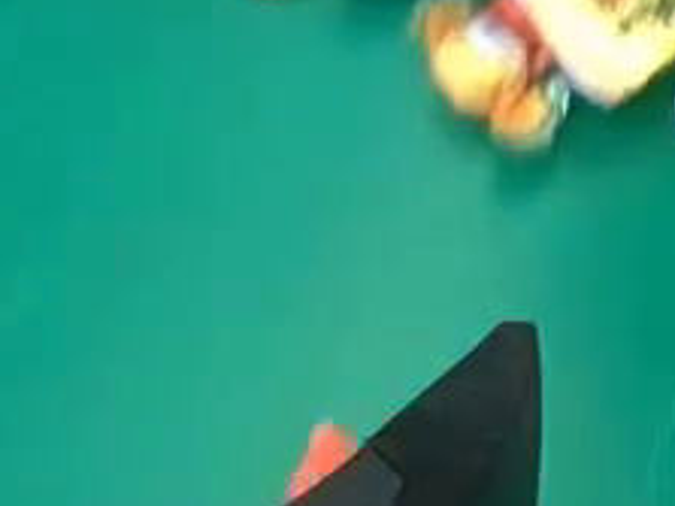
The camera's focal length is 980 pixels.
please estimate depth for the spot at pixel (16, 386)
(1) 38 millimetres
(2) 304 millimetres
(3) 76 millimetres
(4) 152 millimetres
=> (2) 304 millimetres
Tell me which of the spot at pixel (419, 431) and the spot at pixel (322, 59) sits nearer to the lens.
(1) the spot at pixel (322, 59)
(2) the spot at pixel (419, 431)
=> (2) the spot at pixel (419, 431)
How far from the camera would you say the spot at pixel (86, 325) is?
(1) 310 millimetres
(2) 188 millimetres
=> (1) 310 millimetres
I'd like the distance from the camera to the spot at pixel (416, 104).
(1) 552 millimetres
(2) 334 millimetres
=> (2) 334 millimetres
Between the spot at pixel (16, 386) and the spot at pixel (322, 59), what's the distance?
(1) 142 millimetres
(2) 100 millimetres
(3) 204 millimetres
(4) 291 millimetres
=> (1) 142 millimetres
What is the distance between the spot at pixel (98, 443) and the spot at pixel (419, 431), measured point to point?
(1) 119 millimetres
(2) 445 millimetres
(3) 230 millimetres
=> (3) 230 millimetres
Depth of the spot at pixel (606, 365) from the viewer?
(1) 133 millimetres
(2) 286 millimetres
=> (2) 286 millimetres
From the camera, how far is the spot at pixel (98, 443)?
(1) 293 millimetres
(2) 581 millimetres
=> (1) 293 millimetres
